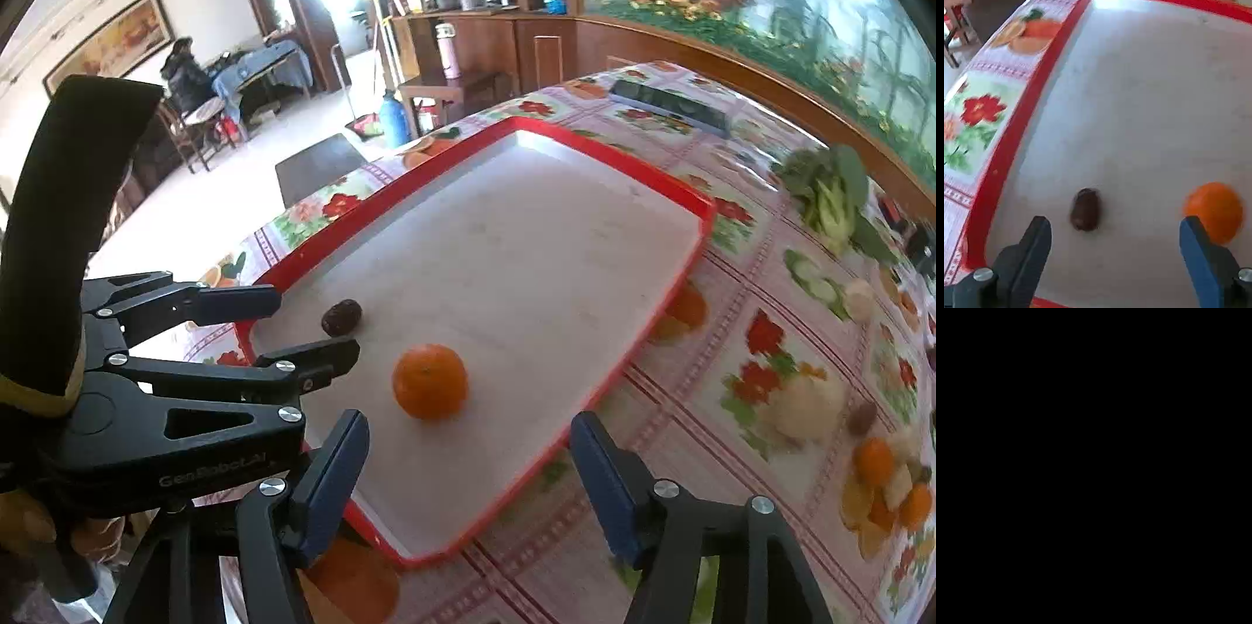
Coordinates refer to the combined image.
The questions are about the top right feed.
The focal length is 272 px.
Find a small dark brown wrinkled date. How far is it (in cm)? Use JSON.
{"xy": [1086, 209], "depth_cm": 15.7}
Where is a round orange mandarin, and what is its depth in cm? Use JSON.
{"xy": [1216, 211], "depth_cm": 13.9}
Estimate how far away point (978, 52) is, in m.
0.258
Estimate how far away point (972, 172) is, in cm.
18.6
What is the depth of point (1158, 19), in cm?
27.1
